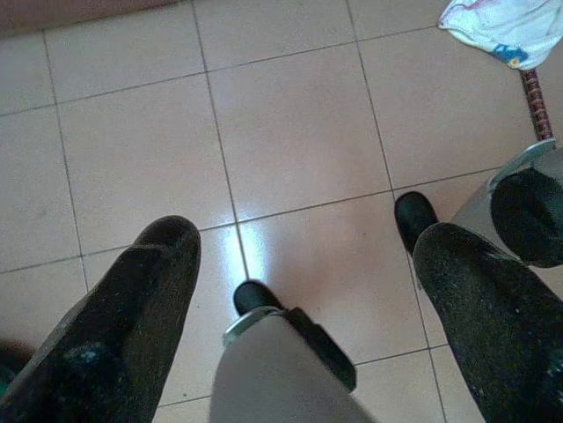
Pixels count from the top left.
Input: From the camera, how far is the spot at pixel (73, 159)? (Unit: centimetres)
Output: about 66.5 centimetres
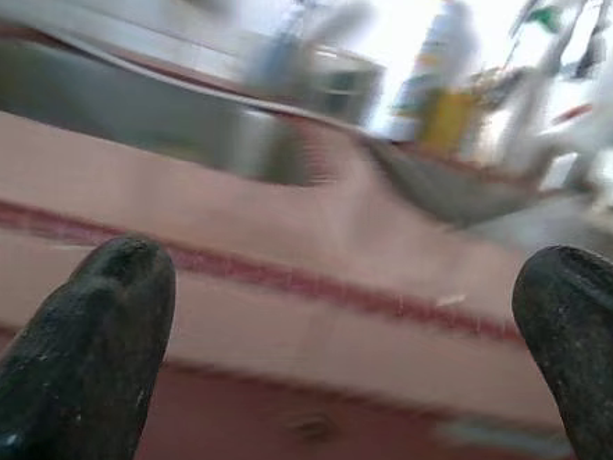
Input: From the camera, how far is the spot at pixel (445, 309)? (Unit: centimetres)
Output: about 37.4 centimetres
